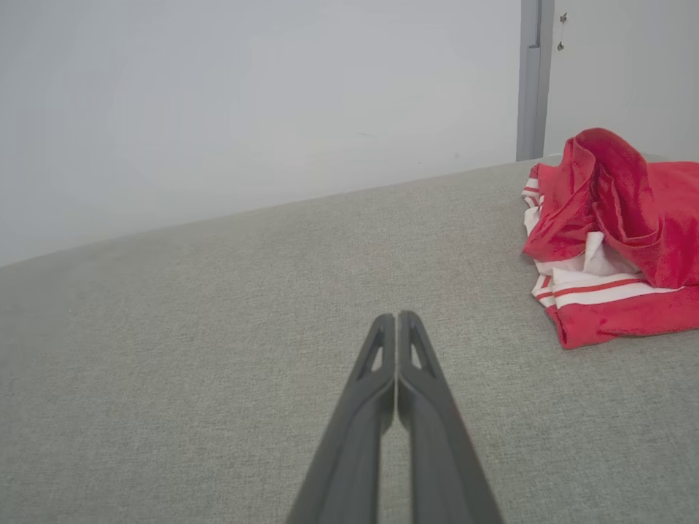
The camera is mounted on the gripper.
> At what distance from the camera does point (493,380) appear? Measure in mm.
approx. 216 millimeters
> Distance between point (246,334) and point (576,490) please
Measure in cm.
approx. 24 centimeters
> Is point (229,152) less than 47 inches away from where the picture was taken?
yes
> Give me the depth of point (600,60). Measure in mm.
approx. 597 millimeters
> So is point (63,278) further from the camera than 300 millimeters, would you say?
yes
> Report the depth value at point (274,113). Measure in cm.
approx. 60 centimeters
